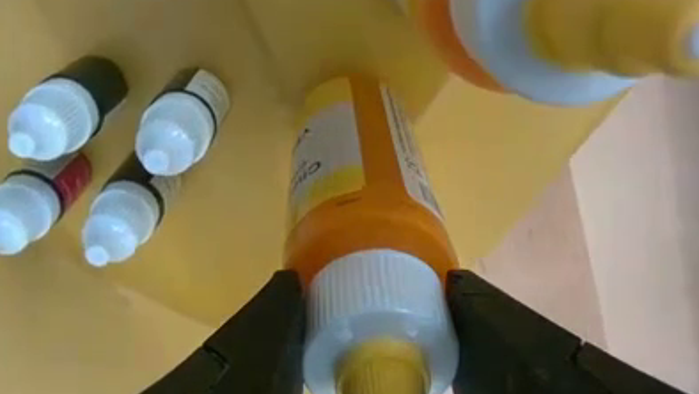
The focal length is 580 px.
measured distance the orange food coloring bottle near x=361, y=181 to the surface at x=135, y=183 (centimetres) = 7.4
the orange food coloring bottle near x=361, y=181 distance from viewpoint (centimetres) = 11.5
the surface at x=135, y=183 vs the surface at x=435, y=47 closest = surface at x=435, y=47
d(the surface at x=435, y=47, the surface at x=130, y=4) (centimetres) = 10.5
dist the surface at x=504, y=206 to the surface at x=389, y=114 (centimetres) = 6.6
